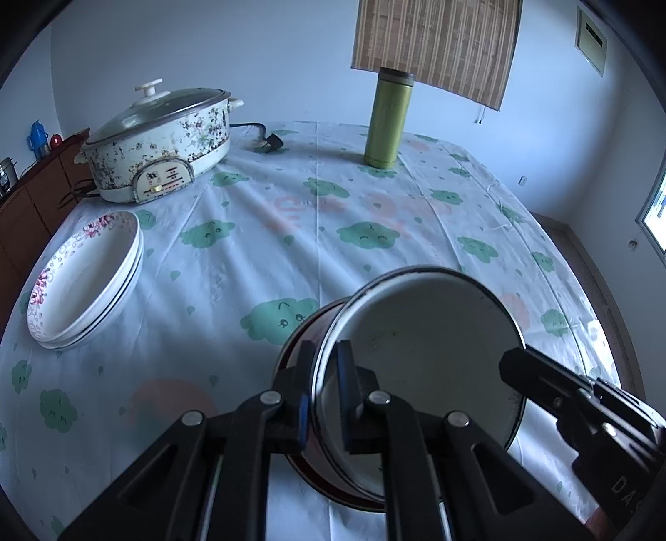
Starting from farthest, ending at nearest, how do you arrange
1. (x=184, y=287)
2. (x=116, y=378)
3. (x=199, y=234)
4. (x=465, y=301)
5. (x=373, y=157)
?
(x=373, y=157) > (x=199, y=234) > (x=184, y=287) > (x=116, y=378) > (x=465, y=301)

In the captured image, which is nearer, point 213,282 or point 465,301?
point 465,301

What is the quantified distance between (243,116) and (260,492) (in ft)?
6.201

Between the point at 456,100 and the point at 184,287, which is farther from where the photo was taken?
the point at 456,100

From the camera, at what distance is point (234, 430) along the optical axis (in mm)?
61

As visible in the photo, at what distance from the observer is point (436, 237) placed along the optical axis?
0.991ft

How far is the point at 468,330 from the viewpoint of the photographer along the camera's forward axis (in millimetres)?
119

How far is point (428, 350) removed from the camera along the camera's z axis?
0.135 meters

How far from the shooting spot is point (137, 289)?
0.210m

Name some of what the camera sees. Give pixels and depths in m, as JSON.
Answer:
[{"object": "speckled electric cooker", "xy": [162, 145], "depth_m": 0.257}, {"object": "cloud-print worktop", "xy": [375, 216], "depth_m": 0.313}]

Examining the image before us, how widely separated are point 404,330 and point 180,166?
13.97 inches

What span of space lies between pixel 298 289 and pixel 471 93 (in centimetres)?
202.2

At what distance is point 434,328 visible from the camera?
130 millimetres

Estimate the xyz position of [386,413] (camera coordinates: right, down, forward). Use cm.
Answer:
(1.8, 3.9, 6.9)

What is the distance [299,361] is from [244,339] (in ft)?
0.368

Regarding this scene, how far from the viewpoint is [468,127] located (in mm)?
1440

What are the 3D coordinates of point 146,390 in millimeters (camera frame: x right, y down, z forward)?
(-144, 85, 153)

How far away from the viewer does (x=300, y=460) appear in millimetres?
94
